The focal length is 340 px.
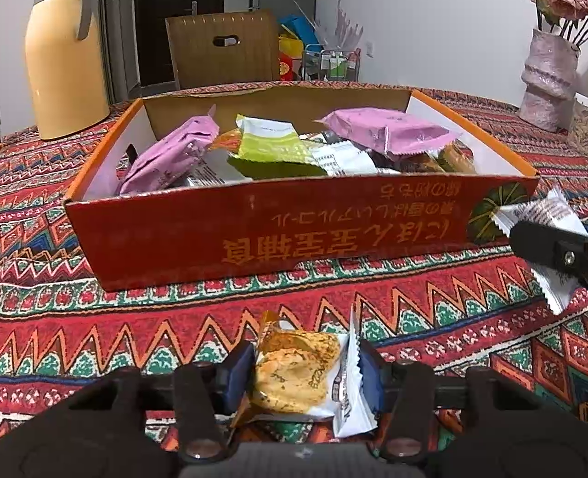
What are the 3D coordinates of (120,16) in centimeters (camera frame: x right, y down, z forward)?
(-199.4, -258.8, 296.3)

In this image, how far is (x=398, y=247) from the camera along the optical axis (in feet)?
0.744

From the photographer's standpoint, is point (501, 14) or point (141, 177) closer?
point (141, 177)

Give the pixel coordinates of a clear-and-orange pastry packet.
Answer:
(296, 375)

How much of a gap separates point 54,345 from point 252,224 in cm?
14.3

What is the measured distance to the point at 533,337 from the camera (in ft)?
0.581

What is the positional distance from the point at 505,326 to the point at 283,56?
6.846 feet

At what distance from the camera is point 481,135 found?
0.277m

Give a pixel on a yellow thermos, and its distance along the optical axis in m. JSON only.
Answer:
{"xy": [62, 53], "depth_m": 0.384}

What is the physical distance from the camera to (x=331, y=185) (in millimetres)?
183

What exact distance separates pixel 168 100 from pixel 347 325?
0.985 ft

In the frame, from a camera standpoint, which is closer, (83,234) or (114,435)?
(114,435)

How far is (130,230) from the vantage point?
0.574 feet

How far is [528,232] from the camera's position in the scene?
12.9 cm

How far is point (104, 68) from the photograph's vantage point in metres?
2.742

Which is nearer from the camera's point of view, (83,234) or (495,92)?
(83,234)

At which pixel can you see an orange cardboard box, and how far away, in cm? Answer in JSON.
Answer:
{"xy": [264, 228], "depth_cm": 19.3}

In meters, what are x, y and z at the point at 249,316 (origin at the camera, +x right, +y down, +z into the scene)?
(-0.026, 0.044, 0.191)

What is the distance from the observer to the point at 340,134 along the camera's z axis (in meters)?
0.257

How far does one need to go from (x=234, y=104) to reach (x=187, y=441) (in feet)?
1.171
